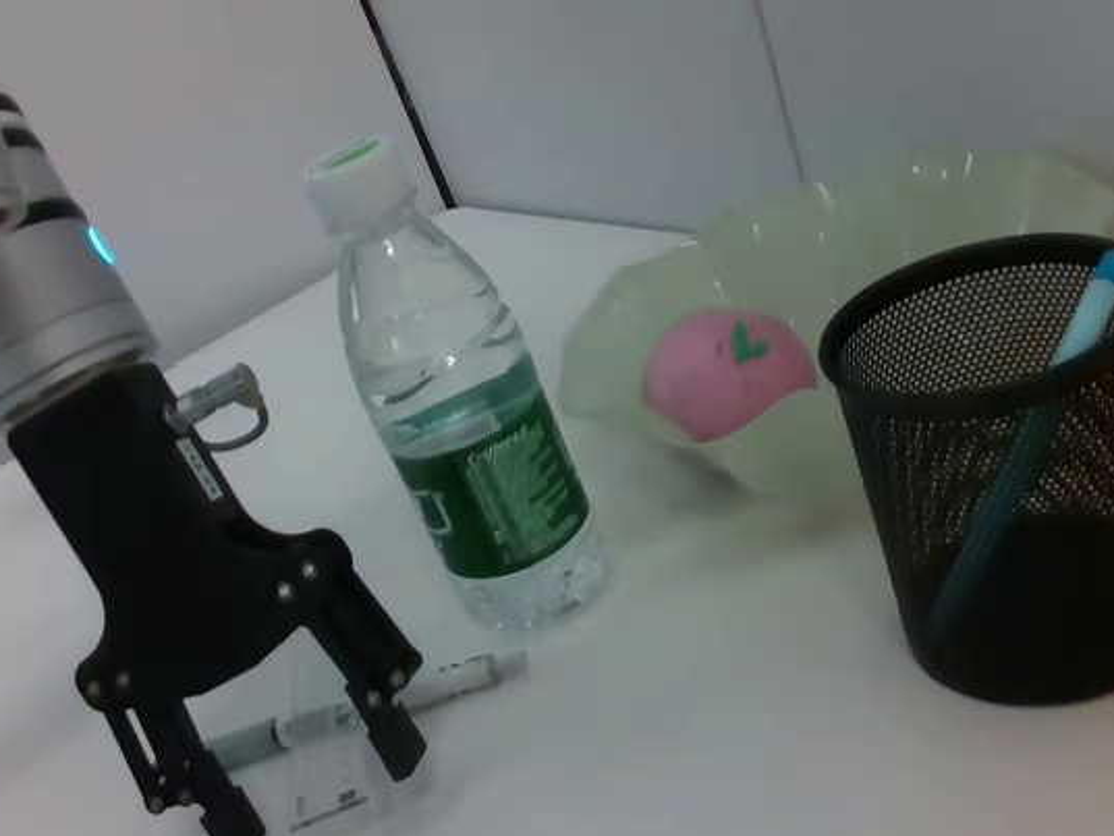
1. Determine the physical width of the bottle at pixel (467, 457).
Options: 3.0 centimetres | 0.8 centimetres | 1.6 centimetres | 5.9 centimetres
5.9 centimetres
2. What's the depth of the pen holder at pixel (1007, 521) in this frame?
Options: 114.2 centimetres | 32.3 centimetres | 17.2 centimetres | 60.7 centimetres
32.3 centimetres
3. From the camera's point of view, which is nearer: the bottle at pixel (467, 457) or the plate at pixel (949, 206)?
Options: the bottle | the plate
the bottle
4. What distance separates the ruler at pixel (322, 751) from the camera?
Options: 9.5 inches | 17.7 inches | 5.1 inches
17.7 inches
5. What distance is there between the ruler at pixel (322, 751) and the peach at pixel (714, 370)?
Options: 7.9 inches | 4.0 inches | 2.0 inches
7.9 inches
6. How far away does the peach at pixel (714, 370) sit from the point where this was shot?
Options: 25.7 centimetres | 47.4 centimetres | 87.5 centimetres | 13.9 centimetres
47.4 centimetres
